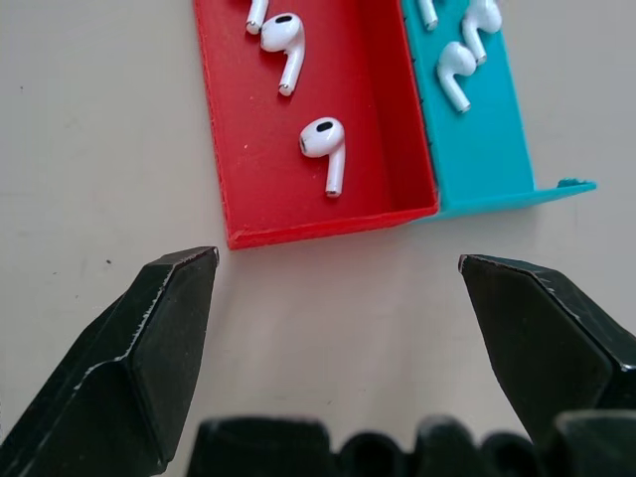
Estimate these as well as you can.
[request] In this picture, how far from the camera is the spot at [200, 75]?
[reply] Close to 14.9 cm.
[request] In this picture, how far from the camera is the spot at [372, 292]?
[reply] Close to 15.0 cm.
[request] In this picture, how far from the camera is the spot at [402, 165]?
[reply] Close to 15.1 cm.
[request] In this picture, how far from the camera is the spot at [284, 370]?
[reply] Close to 13.8 cm.
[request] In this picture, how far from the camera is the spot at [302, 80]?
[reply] Close to 15.8 cm.
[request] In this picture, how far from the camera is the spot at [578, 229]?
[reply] Close to 17.8 cm.
